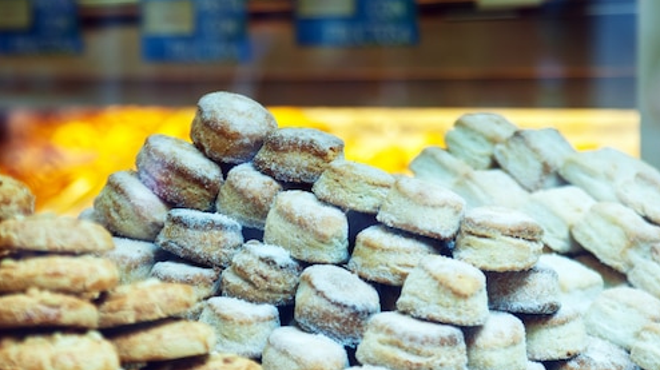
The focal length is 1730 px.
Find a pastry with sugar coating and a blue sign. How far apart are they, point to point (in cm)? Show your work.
Pastry with sugar coating: pixel (413, 346), depth: about 95.8 cm
Blue sign: pixel (357, 6), depth: about 167.9 cm
Difference in the image plane: about 27.7 cm
Depth difference = 167.9 - 95.8 = 72.1 cm
Total distance = sqrt(difference in the image plane^2 + depth difference^2) = sqrt(27.7^2 + 72.1^2) = 77.2 cm
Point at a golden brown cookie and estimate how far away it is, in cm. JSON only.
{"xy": [52, 357], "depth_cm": 82.2}
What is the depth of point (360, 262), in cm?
101.2
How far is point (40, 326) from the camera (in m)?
0.834
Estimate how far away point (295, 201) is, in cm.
101.9
